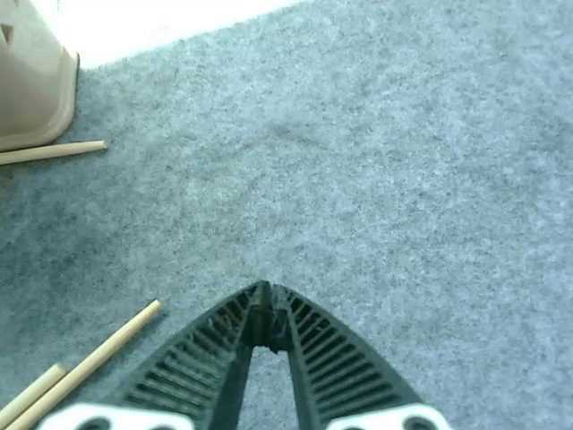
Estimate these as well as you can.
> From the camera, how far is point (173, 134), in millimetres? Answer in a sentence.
Its depth is about 200 millimetres.
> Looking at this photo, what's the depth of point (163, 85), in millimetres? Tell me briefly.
214 millimetres.
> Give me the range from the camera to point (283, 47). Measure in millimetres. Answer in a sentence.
The depth is 221 millimetres.
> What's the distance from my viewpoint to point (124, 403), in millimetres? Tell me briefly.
78 millimetres, roughly.
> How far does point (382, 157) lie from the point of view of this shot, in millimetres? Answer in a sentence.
Point (382, 157) sits about 190 millimetres away.
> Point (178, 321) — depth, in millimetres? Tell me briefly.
Close to 164 millimetres.
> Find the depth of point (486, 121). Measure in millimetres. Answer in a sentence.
It's about 195 millimetres away.
